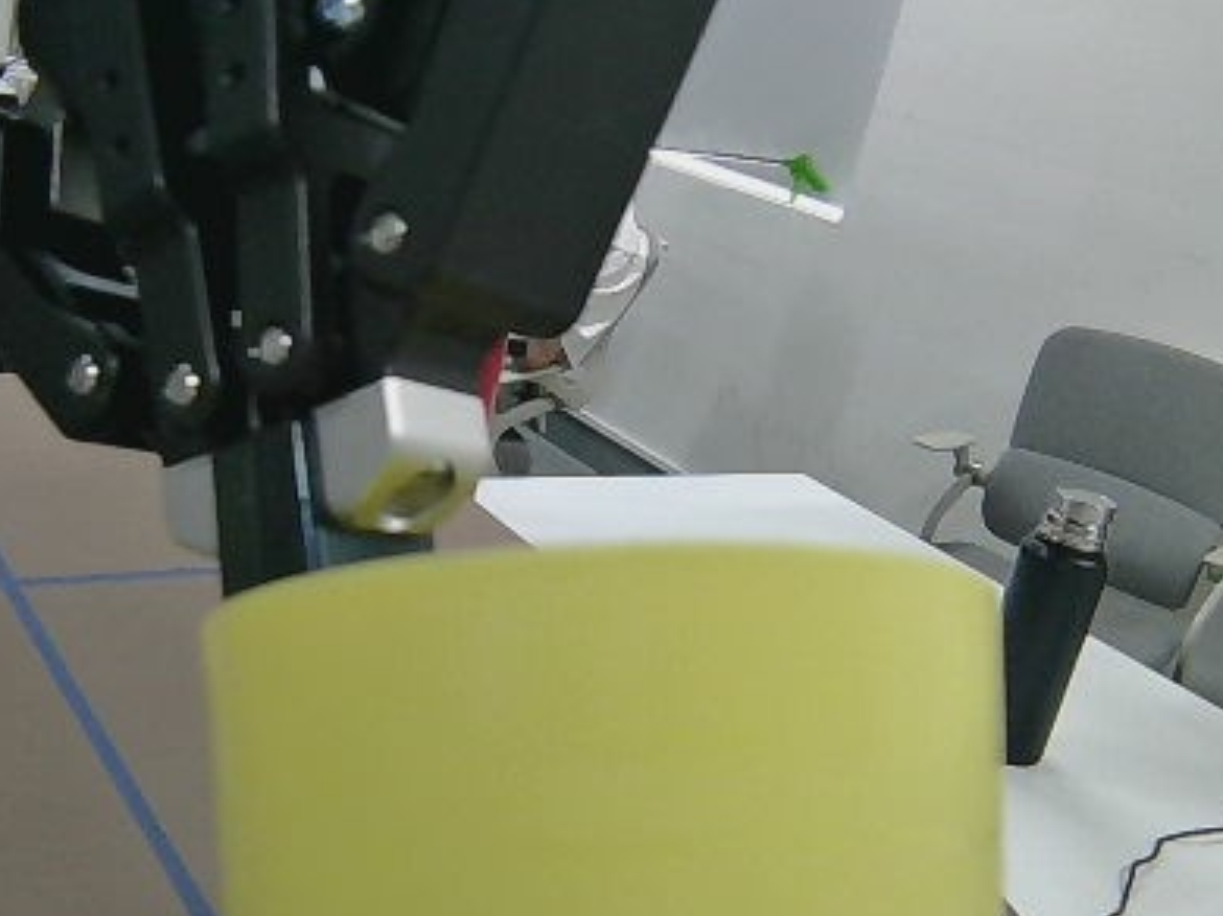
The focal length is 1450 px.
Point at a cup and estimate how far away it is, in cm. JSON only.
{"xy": [606, 883], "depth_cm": 10.7}
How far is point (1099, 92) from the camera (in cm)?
285.7
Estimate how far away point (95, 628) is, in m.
0.867
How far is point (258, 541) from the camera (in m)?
0.168
